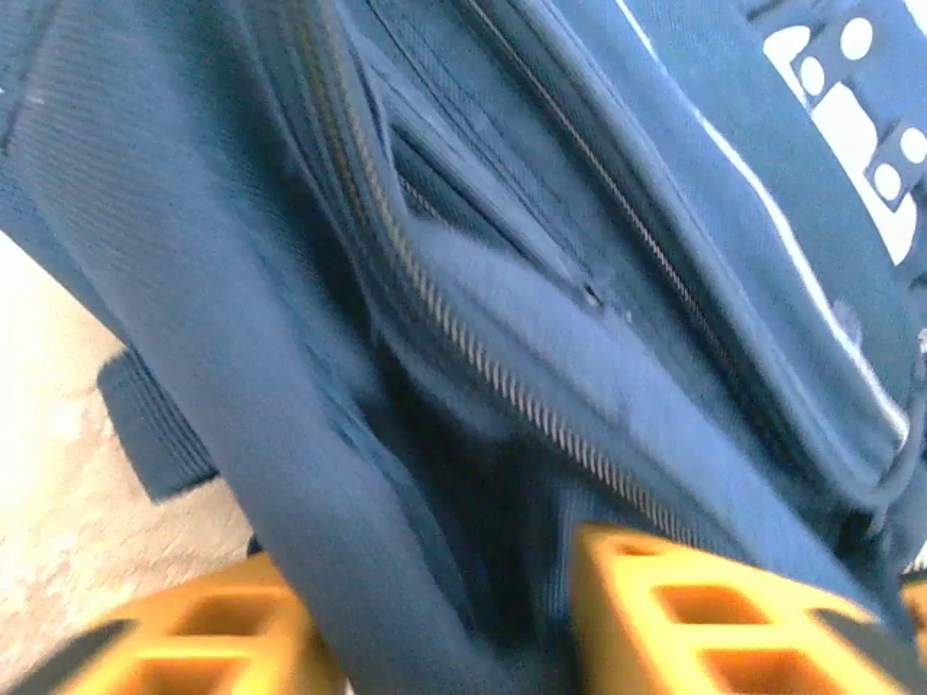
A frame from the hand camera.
Along the approach axis only, how far from the fingertips to the zip near (452, 326)? A rough figure will do. 0.01 meters
Move the jaws to point at the zip near (452, 326): how far each way? A rough figure will do. 0.00 meters to the left and 0.04 meters up
